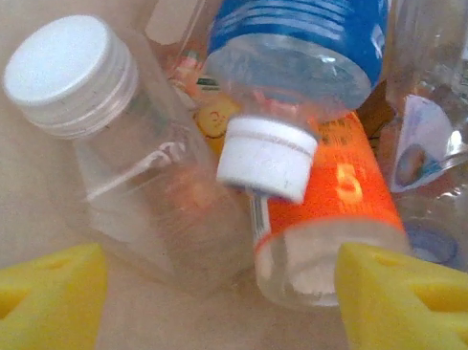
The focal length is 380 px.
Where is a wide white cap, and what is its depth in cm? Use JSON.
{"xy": [95, 123], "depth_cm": 12.1}
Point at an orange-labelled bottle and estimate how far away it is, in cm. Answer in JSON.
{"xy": [334, 200], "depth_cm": 13.0}
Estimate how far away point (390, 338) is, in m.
0.07
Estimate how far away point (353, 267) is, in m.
0.08
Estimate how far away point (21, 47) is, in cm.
12.2
